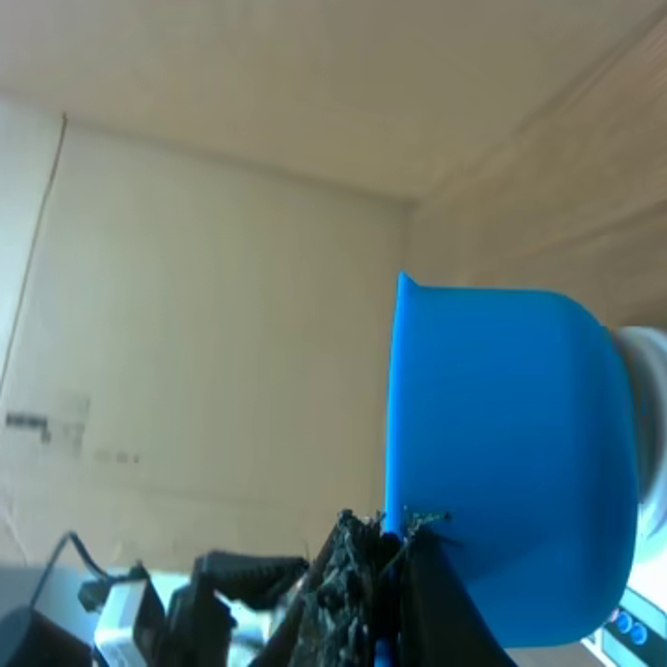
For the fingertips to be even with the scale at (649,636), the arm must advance 0.169 meters.
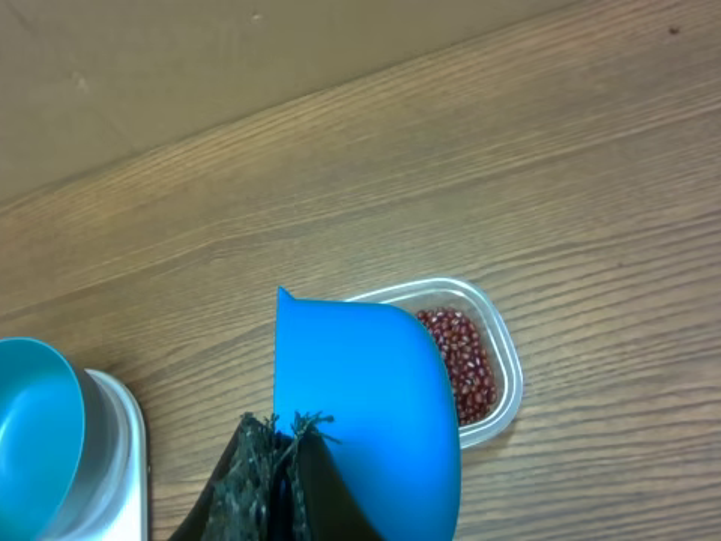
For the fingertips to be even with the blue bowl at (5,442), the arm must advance 0.258 meters.
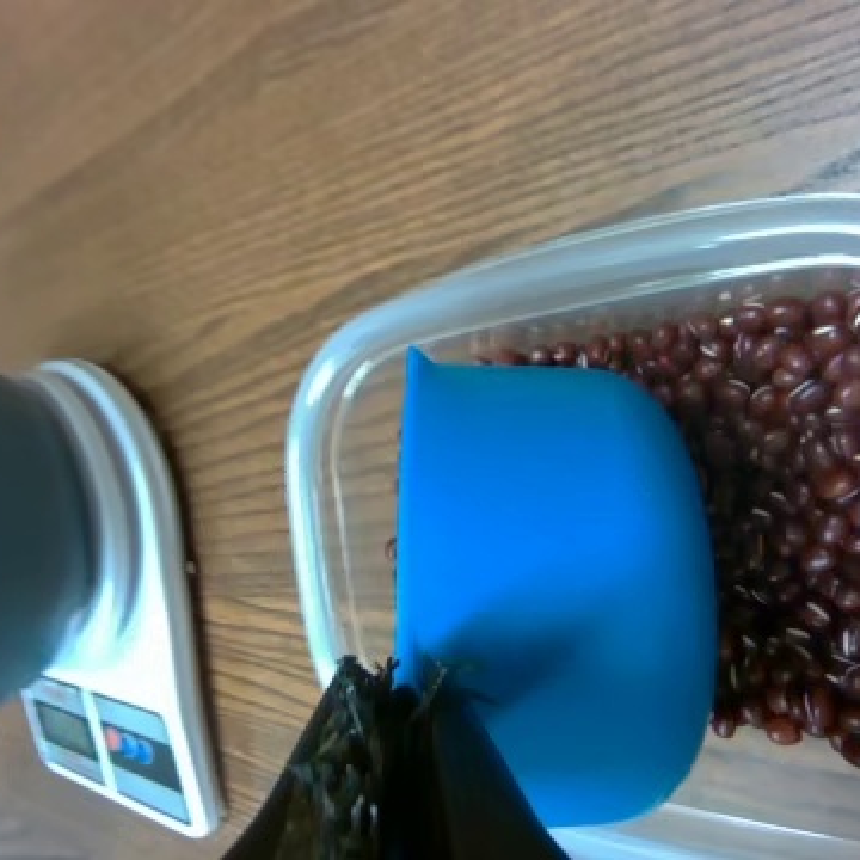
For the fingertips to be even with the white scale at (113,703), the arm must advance 0.206 meters.
